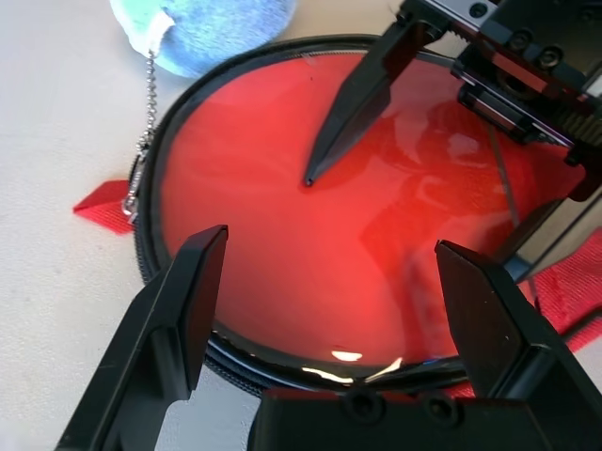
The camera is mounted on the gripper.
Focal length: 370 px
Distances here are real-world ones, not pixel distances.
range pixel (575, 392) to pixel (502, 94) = 0.140 meters
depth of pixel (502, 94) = 0.168 meters
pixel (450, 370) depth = 0.127 meters
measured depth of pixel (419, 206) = 0.168 meters
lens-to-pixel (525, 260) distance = 0.144 meters
